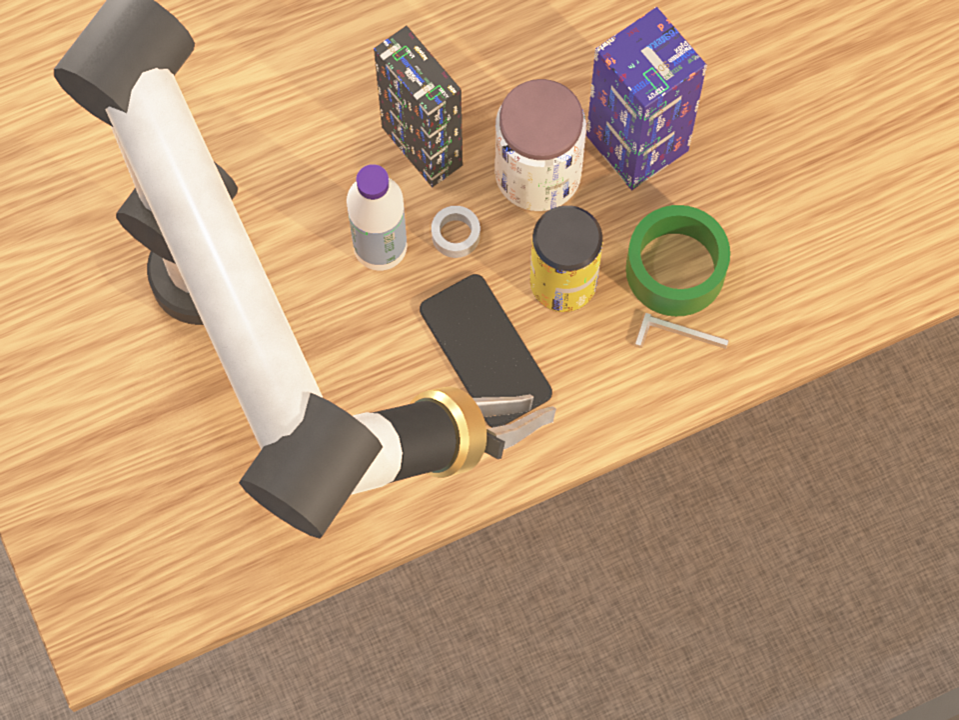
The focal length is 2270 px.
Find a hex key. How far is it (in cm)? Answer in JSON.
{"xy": [674, 329], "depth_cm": 220.7}
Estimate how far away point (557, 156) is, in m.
2.138
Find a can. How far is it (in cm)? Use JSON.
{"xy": [565, 258], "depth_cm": 210.9}
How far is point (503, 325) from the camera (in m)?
2.208
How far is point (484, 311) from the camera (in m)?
2.213
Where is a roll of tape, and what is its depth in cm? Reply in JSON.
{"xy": [453, 216], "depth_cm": 224.2}
